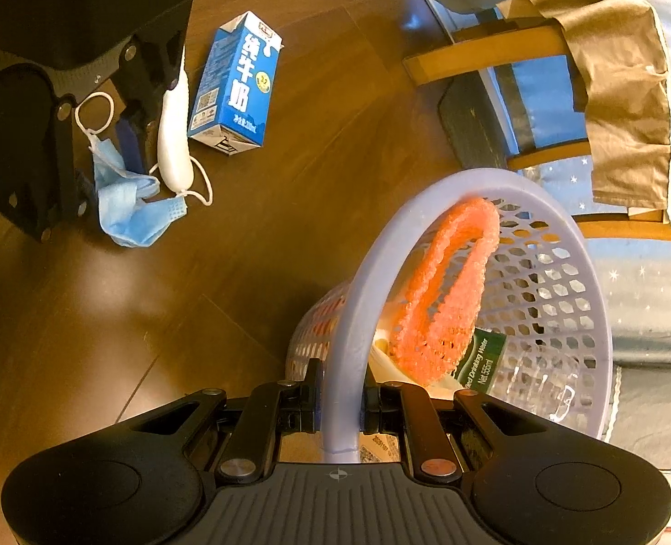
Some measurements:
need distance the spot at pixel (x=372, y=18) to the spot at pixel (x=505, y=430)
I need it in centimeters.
54.2 cm.
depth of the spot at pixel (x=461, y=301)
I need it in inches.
5.4 in.
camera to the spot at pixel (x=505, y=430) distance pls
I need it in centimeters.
6.6 cm.
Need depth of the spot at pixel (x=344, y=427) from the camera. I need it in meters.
0.096 m.
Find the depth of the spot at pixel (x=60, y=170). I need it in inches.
3.7 in.
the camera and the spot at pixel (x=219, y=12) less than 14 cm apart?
No.
